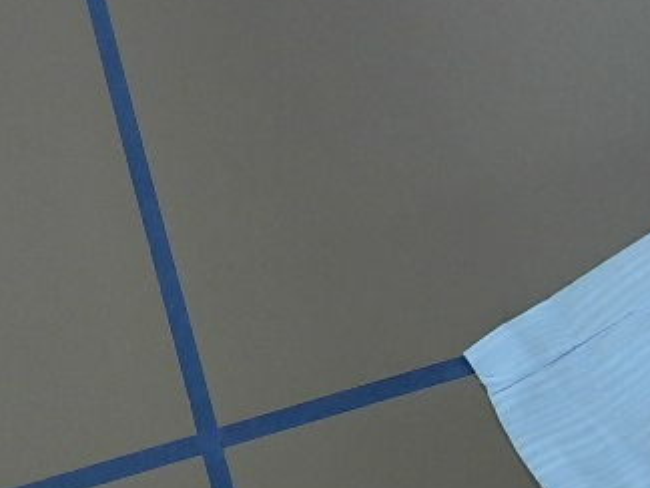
What depth does the camera see the spot at pixel (464, 392) at? A rough figure will do.
About 44 centimeters.

the depth at the spot at pixel (482, 392)? A rough figure will do.
44 centimeters or so.

How far is it from the spot at pixel (618, 31) over to the spot at pixel (446, 137)? A rough figure will do.
Straight line: 11 centimeters.

I need the actual distance from the spot at pixel (462, 280) to the spot at pixel (502, 23), not the on-screen one. A rough figure will do.
Close to 14 centimeters.

If I'm looking through this camera, how far away is the spot at pixel (446, 137)? A rough figure will do.
Estimated at 48 centimeters.

Not the pixel distance, the real one: how far is the spot at pixel (498, 252) from the spot at pixel (482, 392)? A rough figure will do.
Roughly 7 centimeters in a straight line.

How far does the spot at pixel (618, 31) lie from the point of view of this shot? A rough figure will do.
Depth: 50 centimeters.

